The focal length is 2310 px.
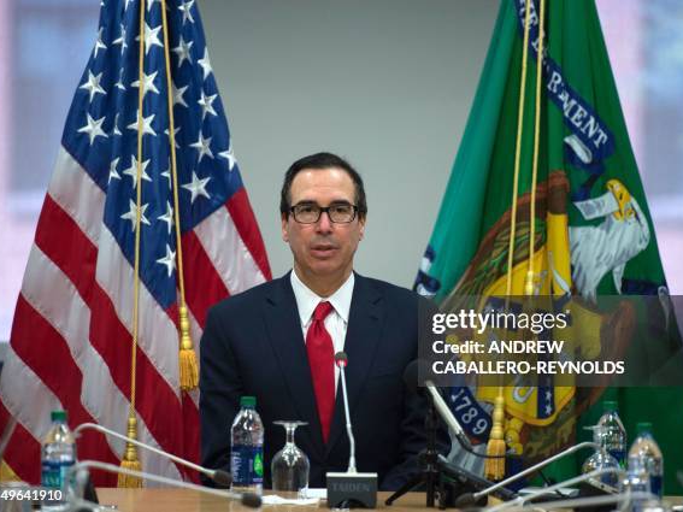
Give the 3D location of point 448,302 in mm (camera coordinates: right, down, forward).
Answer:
(394, 172, 8473)

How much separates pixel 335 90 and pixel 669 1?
4.76ft

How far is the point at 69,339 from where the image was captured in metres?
8.60

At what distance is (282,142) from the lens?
979 cm

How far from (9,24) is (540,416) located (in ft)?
9.70

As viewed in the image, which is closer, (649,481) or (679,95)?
(649,481)

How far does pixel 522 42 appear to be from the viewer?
858cm

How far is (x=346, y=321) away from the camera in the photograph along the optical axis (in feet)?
23.6

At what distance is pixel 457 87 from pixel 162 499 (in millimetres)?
4084

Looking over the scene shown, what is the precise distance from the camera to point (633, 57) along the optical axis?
9548 mm

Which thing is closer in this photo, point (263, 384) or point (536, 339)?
point (263, 384)

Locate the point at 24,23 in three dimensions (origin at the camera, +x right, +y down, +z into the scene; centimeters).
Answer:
(-133, -97, 967)

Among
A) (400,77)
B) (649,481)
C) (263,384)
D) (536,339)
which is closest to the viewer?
(649,481)

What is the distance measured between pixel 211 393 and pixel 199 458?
5.23 ft

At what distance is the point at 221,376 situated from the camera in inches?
278

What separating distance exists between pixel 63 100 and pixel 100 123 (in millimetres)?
1077

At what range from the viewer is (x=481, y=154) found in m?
8.52

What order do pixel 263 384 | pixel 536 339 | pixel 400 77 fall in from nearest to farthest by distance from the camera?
pixel 263 384
pixel 536 339
pixel 400 77

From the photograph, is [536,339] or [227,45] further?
[227,45]

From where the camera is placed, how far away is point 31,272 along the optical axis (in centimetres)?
857

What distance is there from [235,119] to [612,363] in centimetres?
223

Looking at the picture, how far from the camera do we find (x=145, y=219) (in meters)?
8.46

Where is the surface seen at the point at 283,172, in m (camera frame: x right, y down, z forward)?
(-0.24, -0.35, 9.78)
